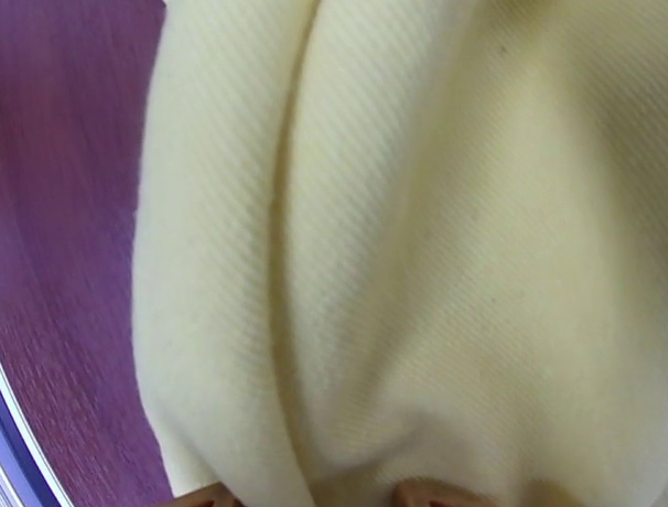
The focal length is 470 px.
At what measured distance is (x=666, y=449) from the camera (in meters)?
0.064

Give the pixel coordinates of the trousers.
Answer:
[454, 224]

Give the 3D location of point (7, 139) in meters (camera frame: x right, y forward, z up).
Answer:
(-0.094, 0.104, 0.033)

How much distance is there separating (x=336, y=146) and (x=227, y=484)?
59 millimetres

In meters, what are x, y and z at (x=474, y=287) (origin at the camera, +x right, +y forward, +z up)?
(0.022, 0.071, -0.005)

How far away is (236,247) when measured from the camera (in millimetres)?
61

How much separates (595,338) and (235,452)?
0.205 feet

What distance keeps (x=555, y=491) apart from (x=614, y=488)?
0.041 ft

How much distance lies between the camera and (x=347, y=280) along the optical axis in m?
0.065

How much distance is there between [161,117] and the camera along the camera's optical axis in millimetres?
61

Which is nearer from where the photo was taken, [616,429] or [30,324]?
[616,429]

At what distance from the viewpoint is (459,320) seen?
0.237 feet

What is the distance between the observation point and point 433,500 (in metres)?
0.077

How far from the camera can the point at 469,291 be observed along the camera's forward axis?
0.072 meters

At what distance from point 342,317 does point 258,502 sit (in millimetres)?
39

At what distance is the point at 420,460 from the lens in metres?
0.078

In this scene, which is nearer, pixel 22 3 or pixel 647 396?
pixel 647 396
